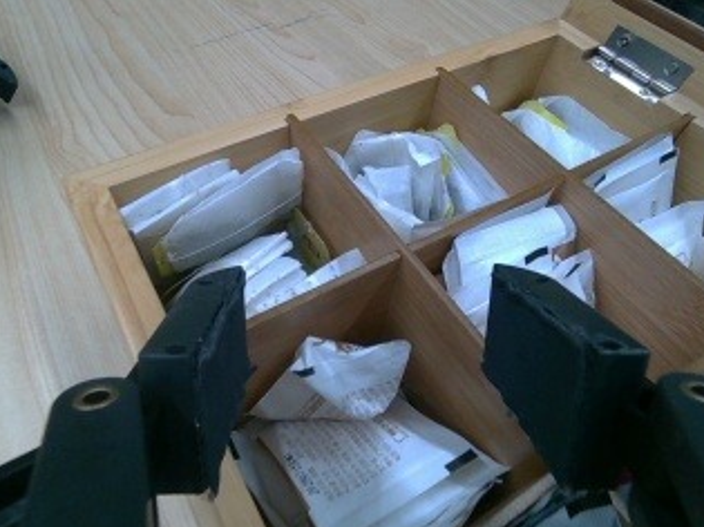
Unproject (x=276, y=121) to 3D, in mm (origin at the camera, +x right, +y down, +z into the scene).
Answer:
(-28, -52, 175)

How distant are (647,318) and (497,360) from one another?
0.322ft

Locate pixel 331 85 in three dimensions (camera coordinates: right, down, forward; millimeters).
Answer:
(-13, -115, 314)

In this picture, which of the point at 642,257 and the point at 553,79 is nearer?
the point at 642,257

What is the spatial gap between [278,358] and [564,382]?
0.091 metres

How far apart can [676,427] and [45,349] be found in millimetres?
216

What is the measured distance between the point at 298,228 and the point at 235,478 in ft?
0.357

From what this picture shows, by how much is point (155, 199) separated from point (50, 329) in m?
0.096

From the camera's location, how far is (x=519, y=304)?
0.085 meters

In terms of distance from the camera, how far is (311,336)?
147 millimetres

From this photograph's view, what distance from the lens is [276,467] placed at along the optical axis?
153 mm

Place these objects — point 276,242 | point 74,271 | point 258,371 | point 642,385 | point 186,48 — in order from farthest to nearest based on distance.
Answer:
point 186,48 > point 74,271 > point 276,242 > point 258,371 > point 642,385

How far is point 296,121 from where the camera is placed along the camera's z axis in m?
0.173

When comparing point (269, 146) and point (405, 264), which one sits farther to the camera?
point (269, 146)

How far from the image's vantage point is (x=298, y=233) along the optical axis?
19.0 cm

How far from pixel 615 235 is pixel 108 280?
0.157 m

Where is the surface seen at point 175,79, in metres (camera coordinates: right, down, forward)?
(-0.114, -0.119, 0.308)

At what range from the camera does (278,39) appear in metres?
0.342

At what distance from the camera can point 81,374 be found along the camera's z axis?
19.0 centimetres

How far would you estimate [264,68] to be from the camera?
32.1 cm

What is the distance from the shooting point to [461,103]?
199mm

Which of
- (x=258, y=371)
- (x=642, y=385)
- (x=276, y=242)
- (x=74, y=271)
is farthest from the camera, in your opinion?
(x=74, y=271)

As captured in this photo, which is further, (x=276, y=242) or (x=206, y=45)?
(x=206, y=45)
